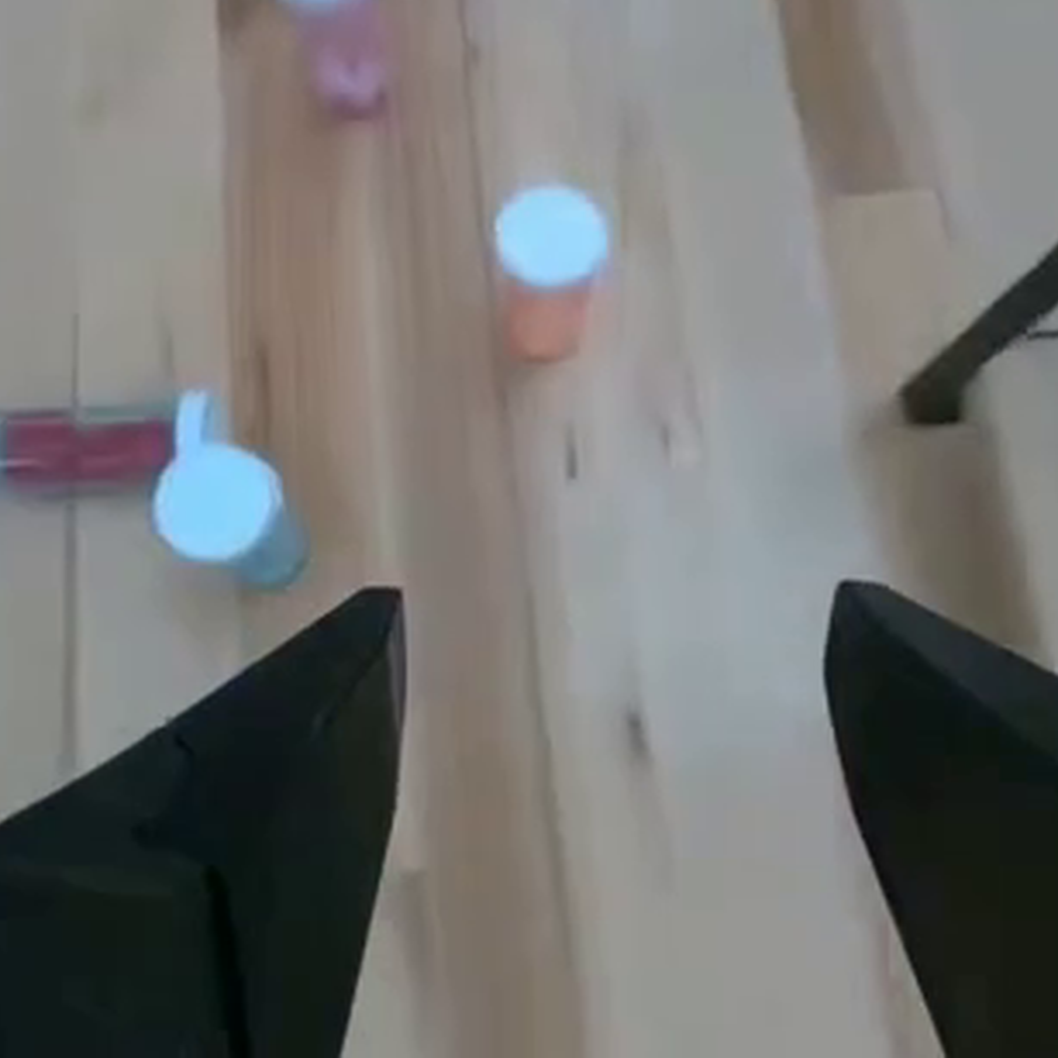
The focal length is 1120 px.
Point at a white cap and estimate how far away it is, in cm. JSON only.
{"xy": [553, 229], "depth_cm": 26.5}
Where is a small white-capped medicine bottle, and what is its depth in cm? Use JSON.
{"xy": [222, 518], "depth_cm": 24.5}
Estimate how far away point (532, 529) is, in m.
0.31
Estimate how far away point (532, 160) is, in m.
0.34
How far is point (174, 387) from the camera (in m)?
0.32
